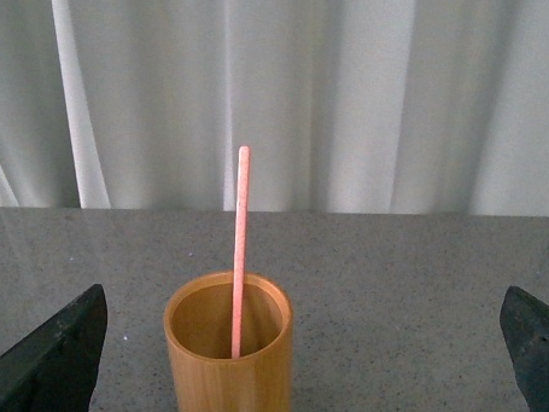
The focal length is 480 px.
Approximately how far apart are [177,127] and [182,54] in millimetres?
99

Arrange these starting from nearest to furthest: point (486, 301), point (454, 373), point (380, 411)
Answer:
point (380, 411)
point (454, 373)
point (486, 301)

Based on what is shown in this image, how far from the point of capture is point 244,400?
300 mm

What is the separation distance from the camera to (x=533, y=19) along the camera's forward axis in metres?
0.535

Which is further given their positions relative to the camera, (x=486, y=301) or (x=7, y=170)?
(x=7, y=170)

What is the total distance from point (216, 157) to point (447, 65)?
0.311 m

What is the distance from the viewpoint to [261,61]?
55.3 centimetres

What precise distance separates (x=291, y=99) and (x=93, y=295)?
20.42 inches

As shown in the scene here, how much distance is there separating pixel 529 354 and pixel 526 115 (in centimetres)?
58.5

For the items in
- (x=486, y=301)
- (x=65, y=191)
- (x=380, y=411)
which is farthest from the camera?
(x=65, y=191)

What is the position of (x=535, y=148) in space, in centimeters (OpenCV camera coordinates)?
(33.1, -7.4, 61.9)

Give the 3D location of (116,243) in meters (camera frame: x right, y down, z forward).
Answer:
(-0.202, 0.048, 0.607)

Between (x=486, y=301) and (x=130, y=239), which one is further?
(x=130, y=239)

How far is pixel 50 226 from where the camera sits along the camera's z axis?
0.640 metres

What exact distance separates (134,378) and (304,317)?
17.5cm

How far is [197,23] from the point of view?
1.820 ft

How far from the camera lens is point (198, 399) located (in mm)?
304

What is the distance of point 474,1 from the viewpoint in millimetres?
531

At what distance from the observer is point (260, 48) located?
0.544 m

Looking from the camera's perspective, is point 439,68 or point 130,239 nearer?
point 439,68

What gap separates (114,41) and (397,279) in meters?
0.422

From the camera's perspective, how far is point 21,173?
2.108 feet

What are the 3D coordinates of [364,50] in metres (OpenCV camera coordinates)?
(0.103, -0.179, 0.548)
